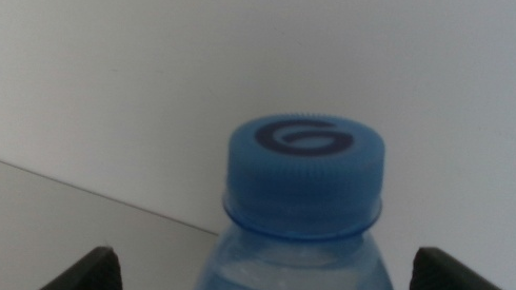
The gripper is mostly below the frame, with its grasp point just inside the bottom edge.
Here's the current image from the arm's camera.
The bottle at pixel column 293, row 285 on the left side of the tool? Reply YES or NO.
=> NO.
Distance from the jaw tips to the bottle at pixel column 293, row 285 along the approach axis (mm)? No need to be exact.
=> Approx. 166 millimetres.
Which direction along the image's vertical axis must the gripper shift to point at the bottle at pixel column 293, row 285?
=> Down.
